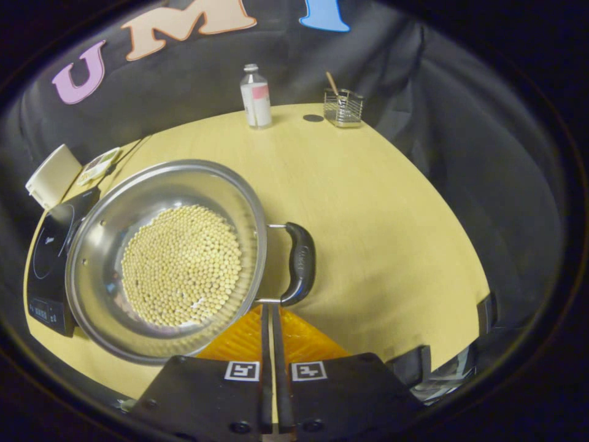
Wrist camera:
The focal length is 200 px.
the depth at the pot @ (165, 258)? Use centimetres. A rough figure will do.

22 cm

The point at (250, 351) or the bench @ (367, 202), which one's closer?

the point at (250, 351)

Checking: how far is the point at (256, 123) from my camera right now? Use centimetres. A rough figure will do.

41 cm

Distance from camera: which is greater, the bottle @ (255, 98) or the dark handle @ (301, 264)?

the bottle

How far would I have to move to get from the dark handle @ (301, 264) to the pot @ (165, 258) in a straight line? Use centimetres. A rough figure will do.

18 cm

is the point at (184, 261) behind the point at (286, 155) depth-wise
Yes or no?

no

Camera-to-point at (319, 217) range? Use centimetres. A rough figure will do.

27 cm

